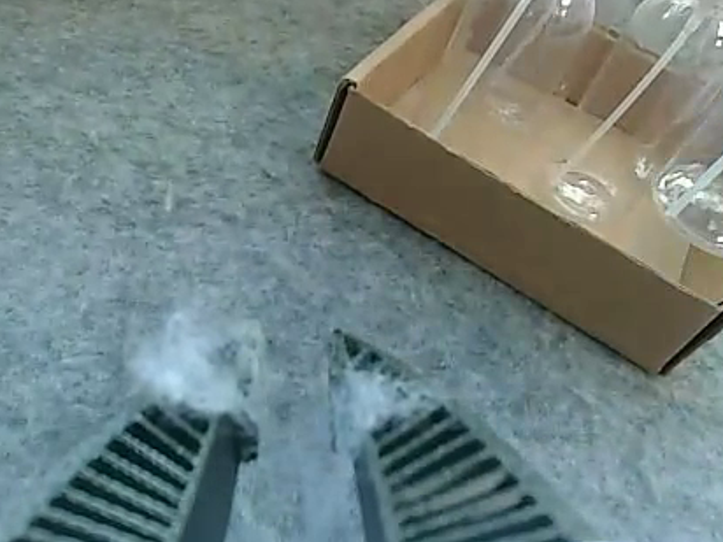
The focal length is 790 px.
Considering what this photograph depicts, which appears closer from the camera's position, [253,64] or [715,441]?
[715,441]

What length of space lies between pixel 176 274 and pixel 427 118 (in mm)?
151

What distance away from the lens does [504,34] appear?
0.264 m

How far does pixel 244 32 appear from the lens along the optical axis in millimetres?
358

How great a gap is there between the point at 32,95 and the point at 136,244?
3.26 inches

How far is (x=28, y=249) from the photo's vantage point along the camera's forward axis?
0.786 feet

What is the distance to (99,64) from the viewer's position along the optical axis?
31.2cm

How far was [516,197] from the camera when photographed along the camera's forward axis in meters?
0.271

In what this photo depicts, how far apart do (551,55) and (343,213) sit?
0.091 meters

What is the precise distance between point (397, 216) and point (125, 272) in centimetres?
10.7

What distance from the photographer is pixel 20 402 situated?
20.6 centimetres

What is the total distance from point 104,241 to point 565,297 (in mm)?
159

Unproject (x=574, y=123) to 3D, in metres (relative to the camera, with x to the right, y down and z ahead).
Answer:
(0.102, -0.071, 0.387)

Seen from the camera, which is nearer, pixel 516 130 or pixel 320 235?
pixel 320 235

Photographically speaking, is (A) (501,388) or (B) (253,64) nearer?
(A) (501,388)

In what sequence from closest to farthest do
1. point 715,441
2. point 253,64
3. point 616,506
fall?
point 616,506 → point 715,441 → point 253,64

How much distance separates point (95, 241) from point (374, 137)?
105 millimetres

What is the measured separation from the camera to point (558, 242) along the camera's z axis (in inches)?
10.74

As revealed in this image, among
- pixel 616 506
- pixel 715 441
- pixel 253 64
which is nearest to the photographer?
pixel 616 506

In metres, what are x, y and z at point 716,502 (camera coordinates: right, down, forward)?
(0.109, 0.071, 0.257)

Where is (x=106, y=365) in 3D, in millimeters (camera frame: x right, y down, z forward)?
(-72, 27, 221)

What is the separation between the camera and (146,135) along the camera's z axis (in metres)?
0.291

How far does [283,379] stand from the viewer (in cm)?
23.7
